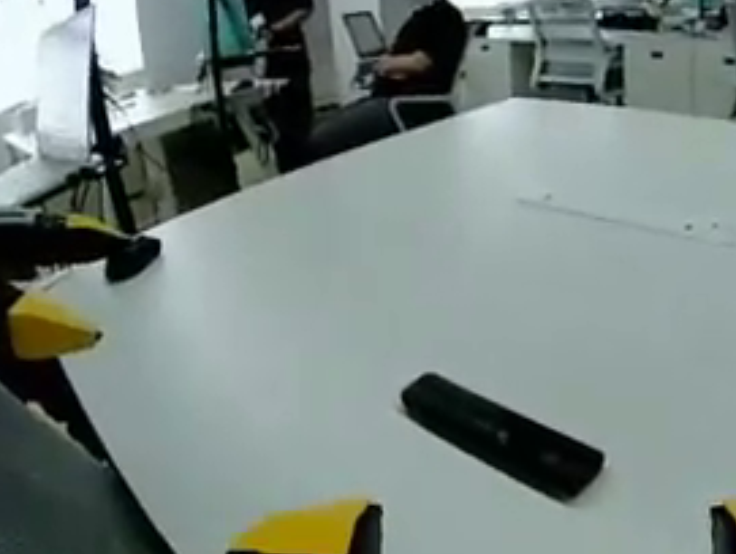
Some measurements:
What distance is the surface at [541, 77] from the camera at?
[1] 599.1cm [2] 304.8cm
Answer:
2
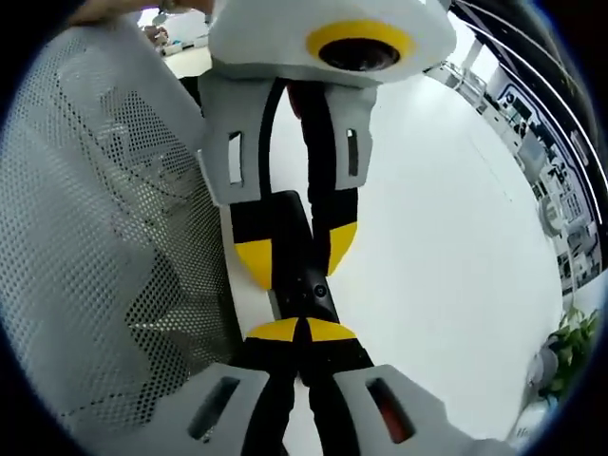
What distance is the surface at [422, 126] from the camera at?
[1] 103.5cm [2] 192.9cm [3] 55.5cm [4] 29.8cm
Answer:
4
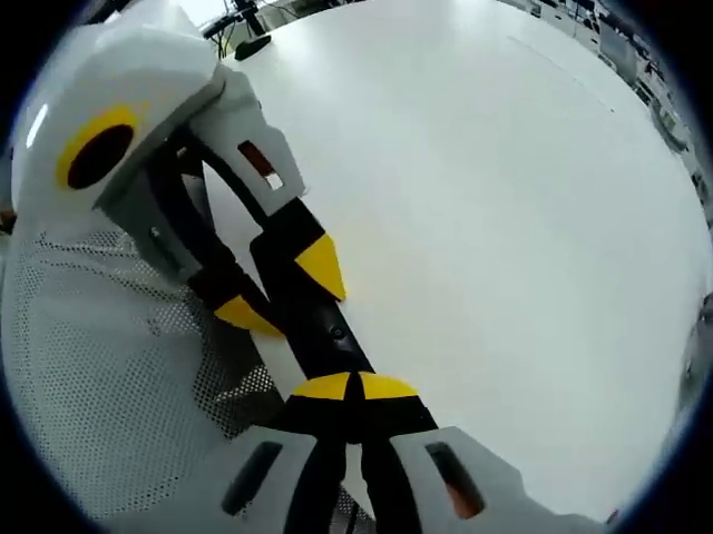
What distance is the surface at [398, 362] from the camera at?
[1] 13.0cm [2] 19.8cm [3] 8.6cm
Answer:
1
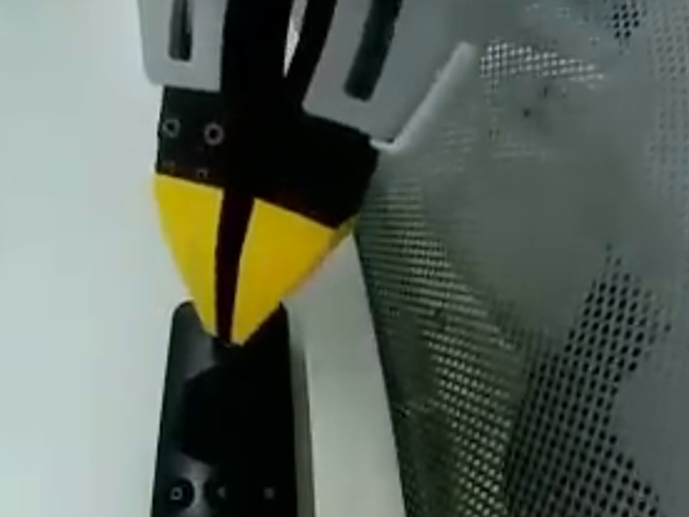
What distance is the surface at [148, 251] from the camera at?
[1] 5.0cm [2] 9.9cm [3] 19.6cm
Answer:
3
